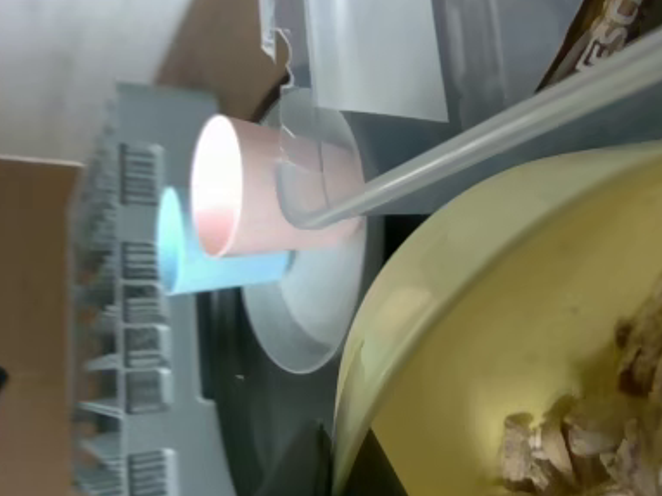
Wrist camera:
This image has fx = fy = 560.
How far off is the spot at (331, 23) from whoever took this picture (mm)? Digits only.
212
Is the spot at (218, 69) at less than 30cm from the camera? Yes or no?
No
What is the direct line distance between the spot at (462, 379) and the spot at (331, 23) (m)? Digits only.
0.143
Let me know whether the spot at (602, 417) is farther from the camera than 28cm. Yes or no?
No
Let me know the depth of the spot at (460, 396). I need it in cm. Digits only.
13.7
